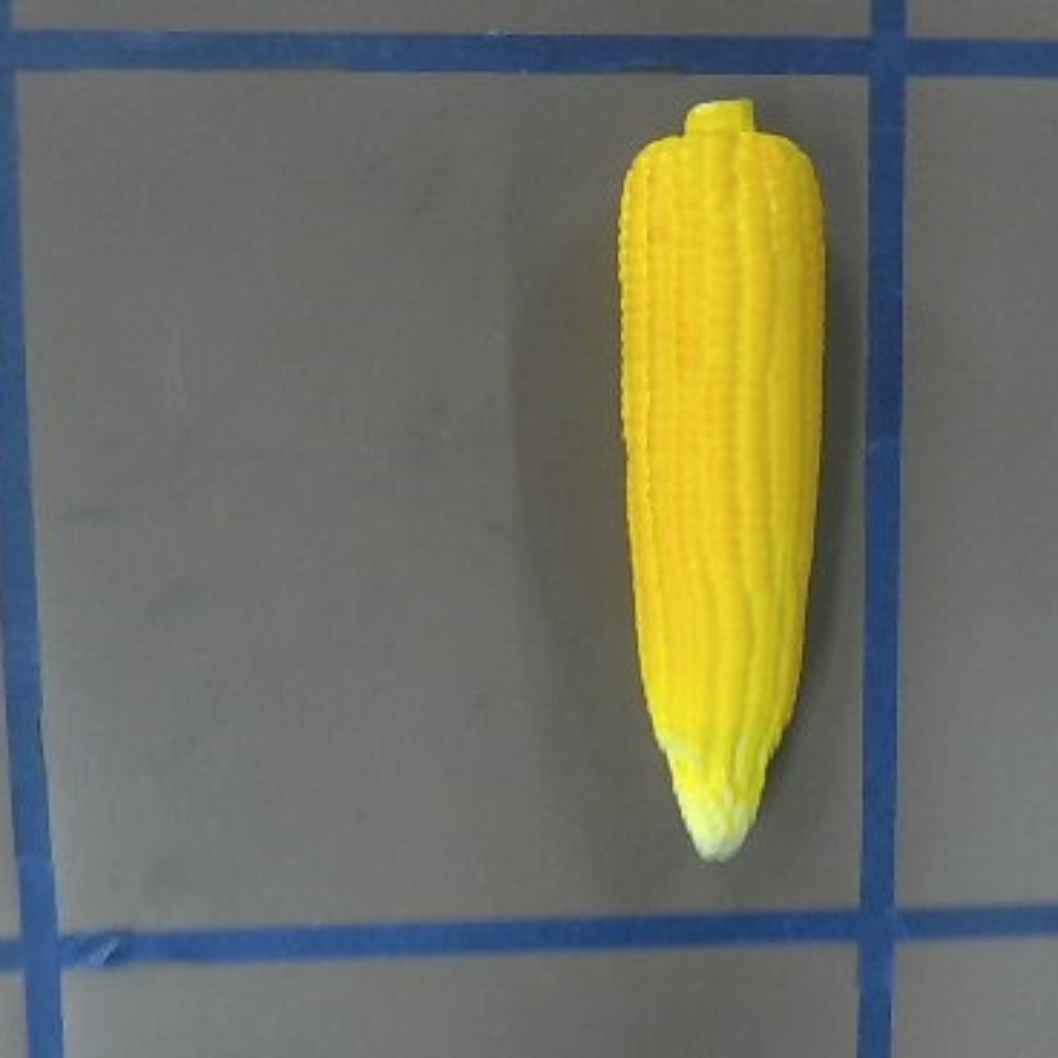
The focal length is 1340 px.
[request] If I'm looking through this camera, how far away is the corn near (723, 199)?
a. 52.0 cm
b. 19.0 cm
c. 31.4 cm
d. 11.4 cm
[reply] c.
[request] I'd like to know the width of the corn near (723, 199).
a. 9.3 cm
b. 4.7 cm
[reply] b.
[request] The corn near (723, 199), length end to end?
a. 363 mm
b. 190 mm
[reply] b.
